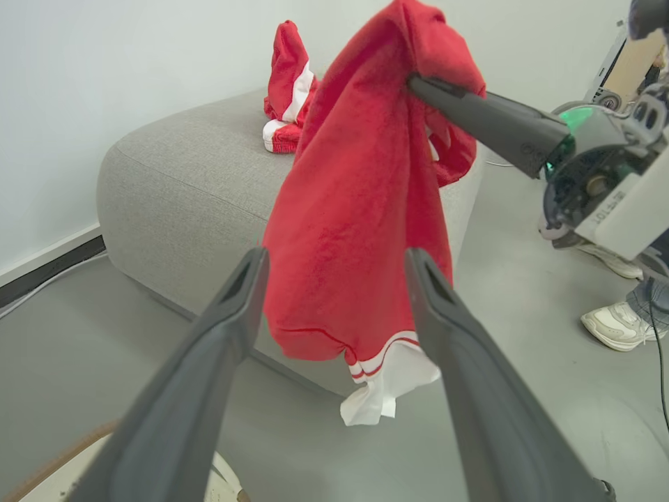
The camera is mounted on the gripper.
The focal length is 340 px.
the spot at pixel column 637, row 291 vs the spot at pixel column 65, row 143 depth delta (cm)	21
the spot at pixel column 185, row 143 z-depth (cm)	51
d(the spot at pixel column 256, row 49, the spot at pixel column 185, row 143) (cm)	49
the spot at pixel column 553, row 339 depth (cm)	81
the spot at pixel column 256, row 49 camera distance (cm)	84
